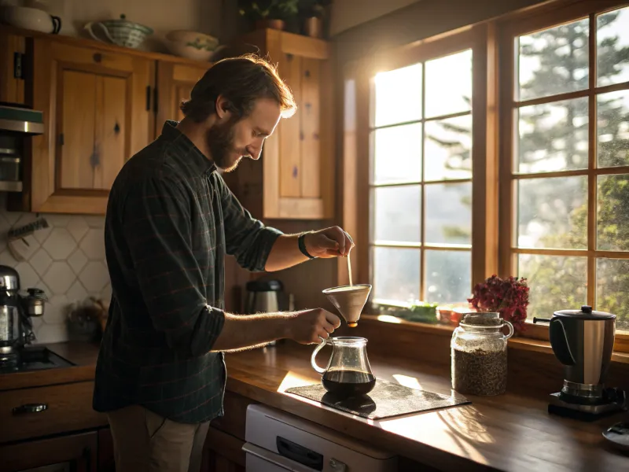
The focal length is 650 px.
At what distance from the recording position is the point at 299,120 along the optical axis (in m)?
2.87

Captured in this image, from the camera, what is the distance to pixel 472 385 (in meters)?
1.95

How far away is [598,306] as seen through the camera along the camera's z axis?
2088 mm

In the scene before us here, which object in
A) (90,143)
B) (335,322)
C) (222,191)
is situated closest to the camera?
(335,322)

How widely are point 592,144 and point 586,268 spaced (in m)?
0.41

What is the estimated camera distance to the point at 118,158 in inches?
109

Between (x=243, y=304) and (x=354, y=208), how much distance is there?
69 centimetres

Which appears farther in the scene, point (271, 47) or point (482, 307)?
point (271, 47)

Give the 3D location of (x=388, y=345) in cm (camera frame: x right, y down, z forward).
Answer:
(30, 45, 263)

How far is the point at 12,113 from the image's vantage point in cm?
240

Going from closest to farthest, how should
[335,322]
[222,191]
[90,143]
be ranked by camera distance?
1. [335,322]
2. [222,191]
3. [90,143]

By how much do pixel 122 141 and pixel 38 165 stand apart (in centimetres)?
37

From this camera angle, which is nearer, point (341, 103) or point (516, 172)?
point (516, 172)

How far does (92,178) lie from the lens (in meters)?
2.70

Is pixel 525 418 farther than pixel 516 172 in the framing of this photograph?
No

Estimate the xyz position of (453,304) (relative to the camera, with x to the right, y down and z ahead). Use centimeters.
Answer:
(54, 27, 251)

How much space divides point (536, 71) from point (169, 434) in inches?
67.3

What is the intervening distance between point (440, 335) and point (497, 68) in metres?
1.01

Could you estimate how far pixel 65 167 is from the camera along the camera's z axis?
2631mm

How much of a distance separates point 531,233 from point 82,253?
198 centimetres

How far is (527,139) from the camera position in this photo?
2.32 m

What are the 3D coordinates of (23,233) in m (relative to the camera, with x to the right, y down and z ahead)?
(-1.27, -0.01, 2.81)

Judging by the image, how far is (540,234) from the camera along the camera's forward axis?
2.27 meters
